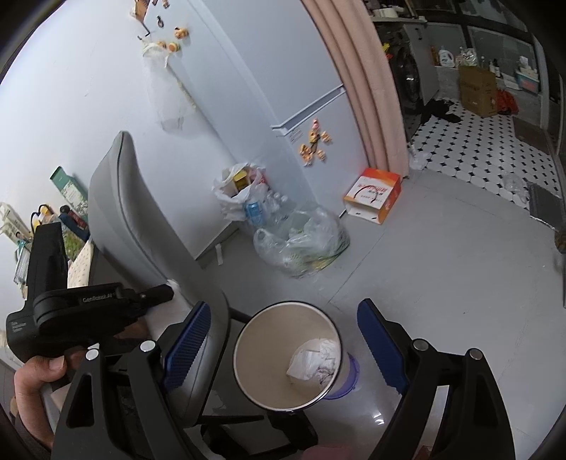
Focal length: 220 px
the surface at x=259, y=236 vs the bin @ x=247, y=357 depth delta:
44.2 cm
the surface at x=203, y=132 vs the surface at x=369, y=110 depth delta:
21.4 cm
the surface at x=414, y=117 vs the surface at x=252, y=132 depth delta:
46.8 cm
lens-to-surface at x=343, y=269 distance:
91.0 cm
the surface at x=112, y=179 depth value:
30.3 cm
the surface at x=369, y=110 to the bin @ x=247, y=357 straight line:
104.9 cm
